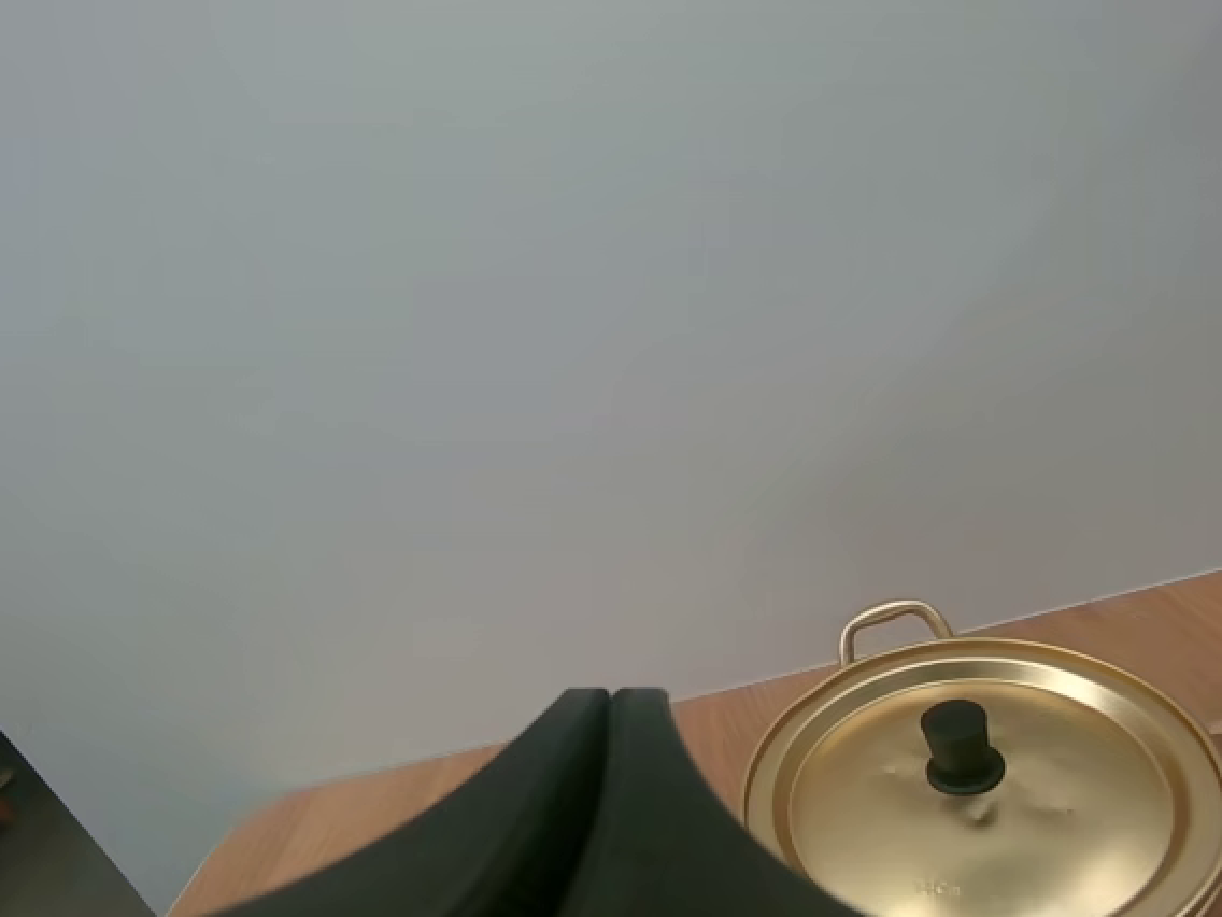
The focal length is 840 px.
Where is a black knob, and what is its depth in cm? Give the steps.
Pixel: (969, 765)
Endpoints: (957, 699), (969, 793)
Size in the image = sqrt((969 - 957)^2 + (793 - 699)^2) = 95 px
Real size: about 3.3 cm
Depth = focal length * real size / size in the image = 840 * 3.3 / 95 = 29.2 cm
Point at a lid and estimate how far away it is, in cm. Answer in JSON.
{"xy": [1005, 797], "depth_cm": 28.8}
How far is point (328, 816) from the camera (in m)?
0.513
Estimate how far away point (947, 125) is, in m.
0.398
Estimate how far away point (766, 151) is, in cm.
40.0
